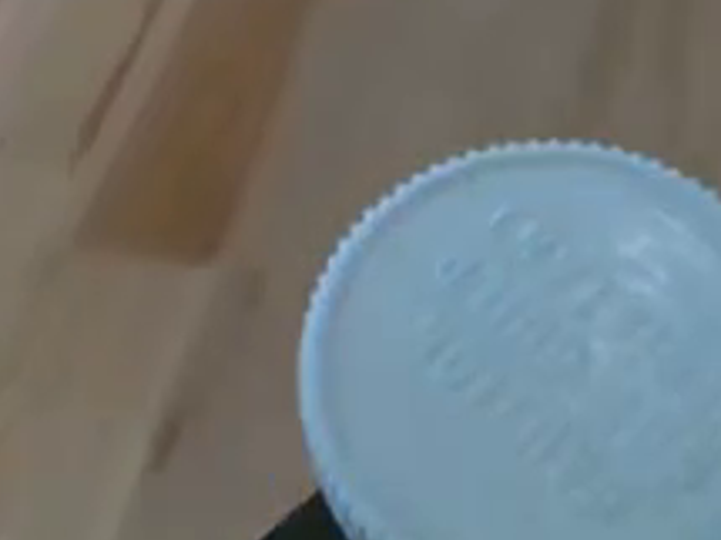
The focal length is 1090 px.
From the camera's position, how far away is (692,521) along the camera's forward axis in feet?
0.199

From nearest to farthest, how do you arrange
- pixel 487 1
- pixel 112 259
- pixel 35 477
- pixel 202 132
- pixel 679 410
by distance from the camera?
1. pixel 679 410
2. pixel 35 477
3. pixel 112 259
4. pixel 202 132
5. pixel 487 1

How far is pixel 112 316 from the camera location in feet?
0.866

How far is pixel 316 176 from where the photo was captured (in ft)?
0.932

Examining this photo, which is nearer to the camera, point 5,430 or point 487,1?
point 5,430

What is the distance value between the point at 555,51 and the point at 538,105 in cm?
2.0

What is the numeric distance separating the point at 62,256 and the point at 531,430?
0.746 feet

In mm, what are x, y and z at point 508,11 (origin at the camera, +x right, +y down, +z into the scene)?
(42, -73, 313)

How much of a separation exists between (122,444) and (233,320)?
0.039 meters

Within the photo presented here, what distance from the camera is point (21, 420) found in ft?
0.820

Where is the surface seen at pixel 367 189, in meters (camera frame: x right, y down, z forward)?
(0.002, -0.020, 0.281)

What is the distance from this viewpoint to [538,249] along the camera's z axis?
0.069m

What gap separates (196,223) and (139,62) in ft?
0.194

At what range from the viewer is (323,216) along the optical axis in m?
0.277

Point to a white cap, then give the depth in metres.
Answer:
(565,384), 0.065 metres

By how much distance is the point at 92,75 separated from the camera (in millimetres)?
307

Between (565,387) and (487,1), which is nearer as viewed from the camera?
(565,387)

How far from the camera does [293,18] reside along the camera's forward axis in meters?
0.316
